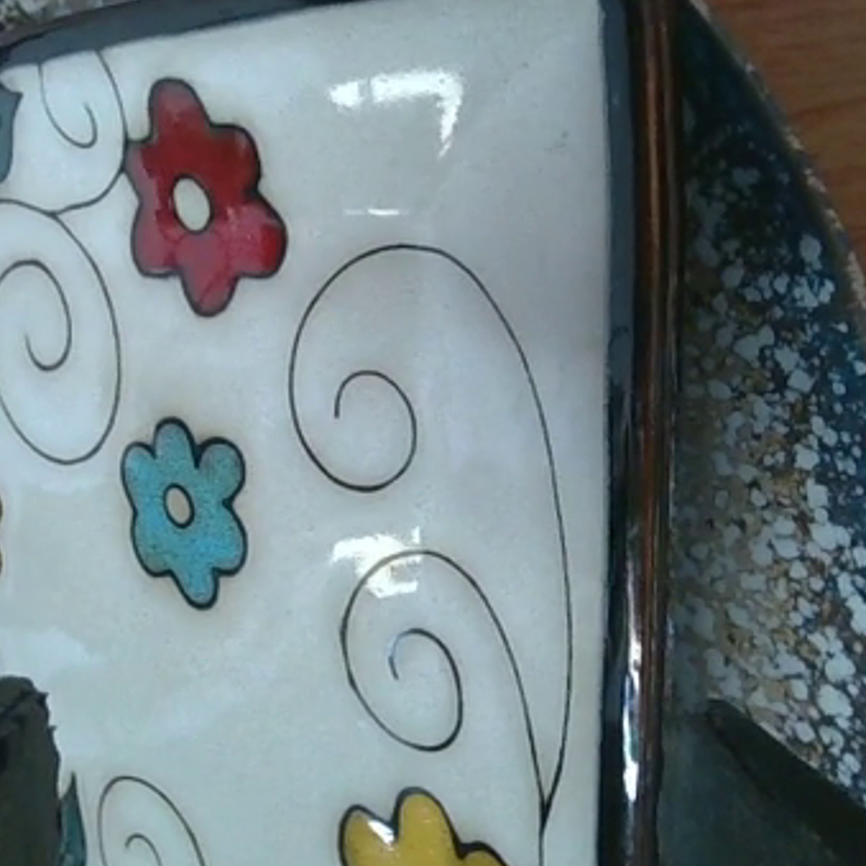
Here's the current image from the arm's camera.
The grey speckled plate at column 803, row 524 sits on which side of the fingers, left or right?
(A) right (B) left
A
How much approach distance remains between the fingertips and the grey speckled plate at column 803, row 524?
(A) 4.3 centimeters (B) 6.2 centimeters (C) 12.7 centimeters (D) 8.8 centimeters
A
